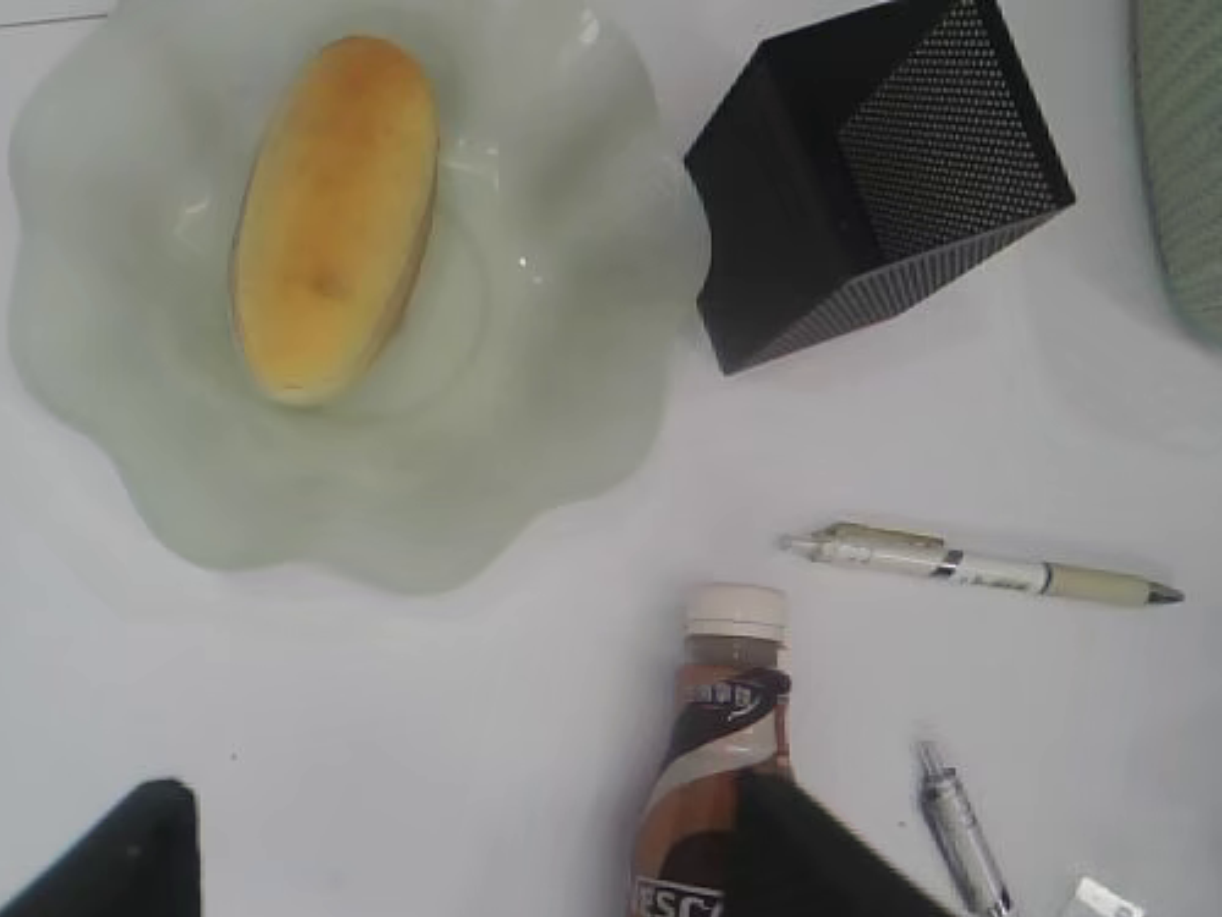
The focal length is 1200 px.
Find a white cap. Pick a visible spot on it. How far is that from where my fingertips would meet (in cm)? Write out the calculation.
Where the fingertips would meet: at (463, 864), depth ~ 12.0 cm
White cap: at (724, 610), depth ~ 38.6 cm
Ahead = object depth - fingertip depth = 38.6 - 12.0 = 26.6 cm
Right of the fingertips ~ 8.9 cm
Down from the fingertips ~ -1.2 cm
Total distance = sqrt(ahead**2 + right**2 + down**2) = sqrt(26.6**2 + 8.9**2 + (-1.2)**2) = 28.1 cm
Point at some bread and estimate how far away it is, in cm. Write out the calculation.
Pixel: (338, 201)
Edge pixels: (245, 199), (427, 244)
Span in the image = sqrt((427 - 245)**2 + (244 - 199)**2) = 187 px
Actual span ~ 5.8 cm
Distance = focal length * actual span / span in the image = 1200 * 5.8 / 187 = 37.2 cm
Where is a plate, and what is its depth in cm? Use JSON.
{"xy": [507, 404], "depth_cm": 42.0}
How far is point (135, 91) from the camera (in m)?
0.379
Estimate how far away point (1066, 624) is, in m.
0.437
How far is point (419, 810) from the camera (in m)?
0.409
